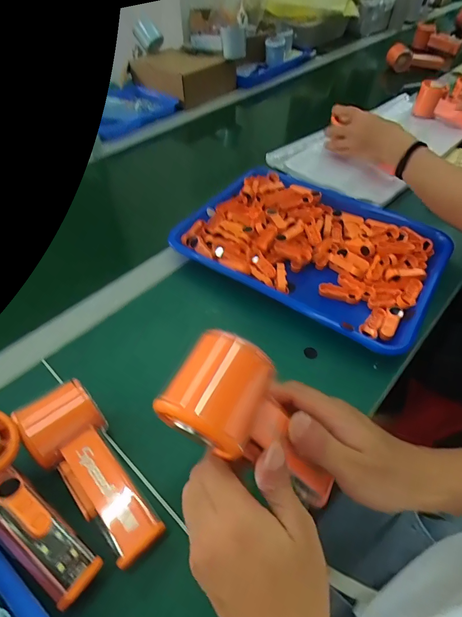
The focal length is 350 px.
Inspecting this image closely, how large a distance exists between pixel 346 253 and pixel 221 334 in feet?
1.063

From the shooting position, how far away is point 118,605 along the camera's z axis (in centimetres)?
25.7

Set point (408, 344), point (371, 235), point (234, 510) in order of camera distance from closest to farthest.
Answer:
point (234, 510) < point (408, 344) < point (371, 235)

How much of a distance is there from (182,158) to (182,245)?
0.538 metres

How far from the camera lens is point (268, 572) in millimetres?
185

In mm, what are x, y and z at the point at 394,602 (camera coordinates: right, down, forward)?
(133, 240, 288)

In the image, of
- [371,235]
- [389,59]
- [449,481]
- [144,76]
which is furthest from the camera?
[389,59]

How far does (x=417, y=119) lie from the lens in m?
0.777

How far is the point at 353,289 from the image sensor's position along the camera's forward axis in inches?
17.73

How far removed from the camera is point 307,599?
0.612ft

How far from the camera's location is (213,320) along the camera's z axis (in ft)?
1.435

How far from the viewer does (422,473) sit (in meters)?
0.232

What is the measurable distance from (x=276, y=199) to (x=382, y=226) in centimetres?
16.0

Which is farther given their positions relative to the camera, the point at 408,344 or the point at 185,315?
the point at 185,315

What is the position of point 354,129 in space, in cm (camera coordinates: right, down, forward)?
(19.7, -28.4, 56.3)

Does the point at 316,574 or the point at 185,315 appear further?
the point at 185,315

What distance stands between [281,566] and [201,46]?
3.048 feet

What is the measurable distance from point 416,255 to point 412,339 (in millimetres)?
160

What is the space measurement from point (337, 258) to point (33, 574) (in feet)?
1.444

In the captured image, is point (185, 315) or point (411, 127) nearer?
point (185, 315)

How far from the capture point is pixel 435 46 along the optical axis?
0.975m

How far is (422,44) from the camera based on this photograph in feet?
3.414

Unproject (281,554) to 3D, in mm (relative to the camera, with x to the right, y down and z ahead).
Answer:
(27, 132, 189)
